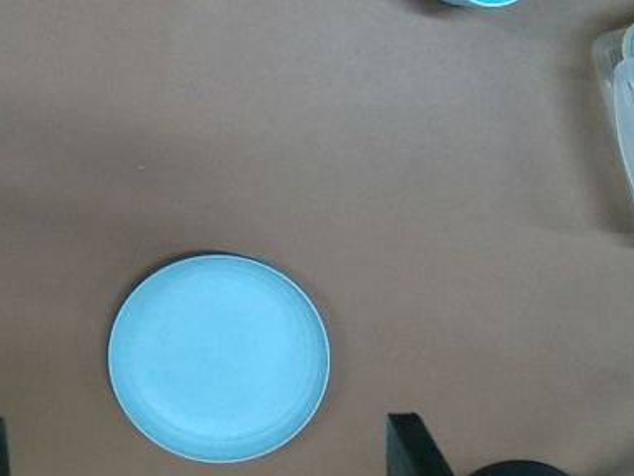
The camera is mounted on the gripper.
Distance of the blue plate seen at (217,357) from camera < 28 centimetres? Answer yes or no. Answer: no
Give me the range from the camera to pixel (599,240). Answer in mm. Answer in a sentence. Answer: The distance between the lens and pixel (599,240) is 615 millimetres.
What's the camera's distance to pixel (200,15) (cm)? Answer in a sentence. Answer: Along the camera's viewing axis, pixel (200,15) is 53.3 centimetres out.
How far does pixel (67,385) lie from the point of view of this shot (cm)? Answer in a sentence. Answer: In camera coordinates, pixel (67,385) has a depth of 60.2 centimetres.
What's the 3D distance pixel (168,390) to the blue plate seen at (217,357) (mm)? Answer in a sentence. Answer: The blue plate seen at (217,357) lies at a distance from pixel (168,390) of about 57 millimetres.
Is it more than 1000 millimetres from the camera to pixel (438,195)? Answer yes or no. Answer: no
